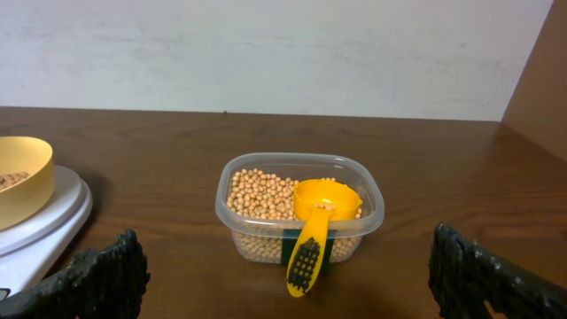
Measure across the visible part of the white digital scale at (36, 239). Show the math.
Physical size ≈ 4.6 cm
Opposite edges: (20, 222), (59, 254)
Size in the image = √((59 − 20)² + (254 − 222)²) = 50 px
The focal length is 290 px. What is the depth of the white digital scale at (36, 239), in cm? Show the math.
Depth = focal length × physical size / size in the image = 290 × 4.6 / 50 = 26.7 cm
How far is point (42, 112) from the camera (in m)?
0.58
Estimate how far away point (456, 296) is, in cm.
7.5
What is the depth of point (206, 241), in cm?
31.0
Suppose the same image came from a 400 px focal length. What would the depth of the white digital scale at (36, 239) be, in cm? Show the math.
Depth = focal length × physical size / size in the image = 400 × 4.6 / 50 = 36.8 cm
